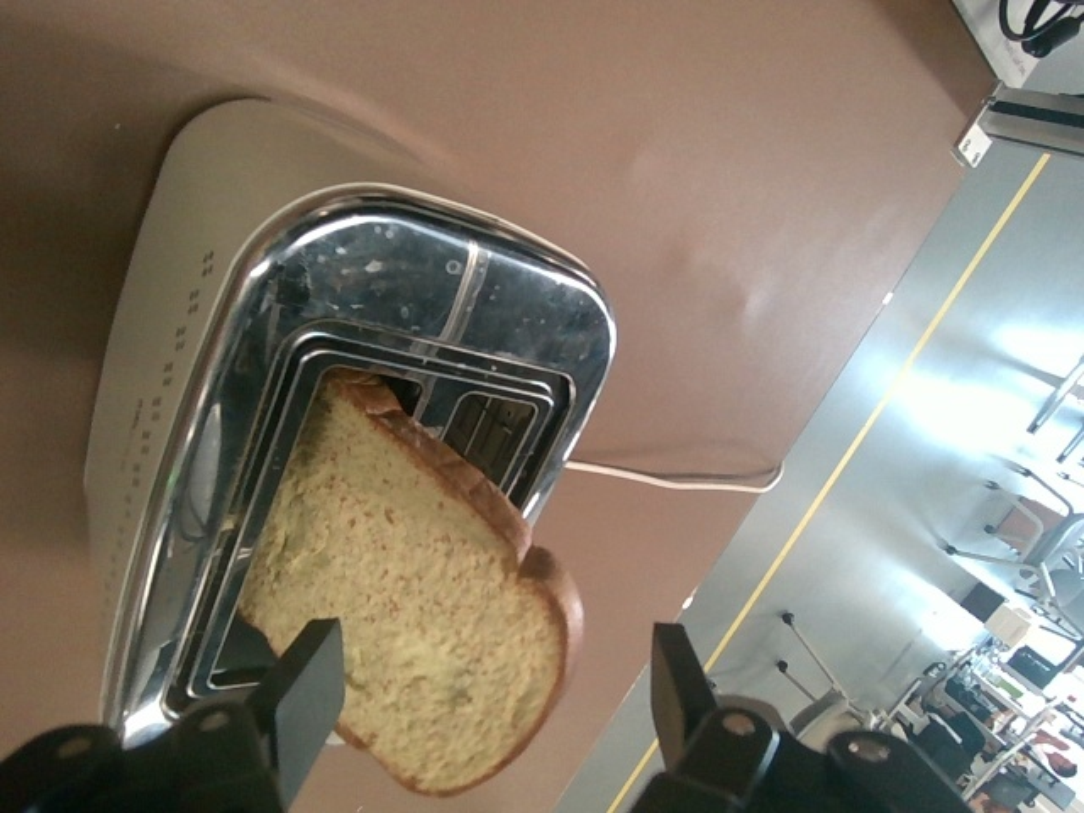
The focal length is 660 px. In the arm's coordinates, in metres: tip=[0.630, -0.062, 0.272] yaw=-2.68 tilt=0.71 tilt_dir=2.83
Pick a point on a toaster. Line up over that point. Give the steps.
Toaster: pixel (424, 322)
Spot straight below the gripper: (256, 285)
Gap right in the image ~ 0.024 m
Gap up in the image ~ 0.046 m (as if seen from straight overhead; perspective puts the point's pixel below the landing spot)
Image right, in the arm's axes = (cos(yaw), sin(yaw)) = (cos(-2.68), sin(-2.68)) = (-0.895, -0.445)
Image up, in the arm's axes = (-sin(yaw), cos(yaw)) = (0.445, -0.895)
Move = gap right * image right + gap up * image up = 0.024 * (-0.895, -0.445) + 0.046 * (0.445, -0.895) = (-0.001, -0.052) m
Goal = tip + move = (0.630, -0.062) + (-0.001, -0.052) = (0.629, -0.114) m
Distance to move = sqrt((-0.001)**2 + (-0.052)**2) = 0.052 m
Lined up before the move (within 0.02 m)? 0.052 >= 0.02, so no
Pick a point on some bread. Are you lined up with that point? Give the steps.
Bread: pixel (417, 617)
Spot straight below the gripper: (256, 285)
Gap right in the image ~ -0.017 m (as if seen from straight overhead; perspective puts the point's pixel right of the landing spot)
Gap up in the image ~ 0.012 m (as if seen from straight overhead; perspective puts the point's pixel below the landing spot)
Image right, in the arm's axes = (cos(yaw), sin(yaw)) = (cos(-2.68), sin(-2.68)) = (-0.895, -0.445)
Image up, in the arm's axes = (-sin(yaw), cos(yaw)) = (0.445, -0.895)
Move = gap right * image right + gap up * image up = -0.017 * (-0.895, -0.445) + 0.012 * (0.445, -0.895) = (0.021, -0.003) m
Goal = tip + move = (0.630, -0.062) + (0.021, -0.003) = (0.651, -0.065) m
Distance to move = sqrt(0.021**2 + (-0.003)**2) = 0.021 m
Lined up (within 0.02 m)? 0.021 >= 0.02, so no
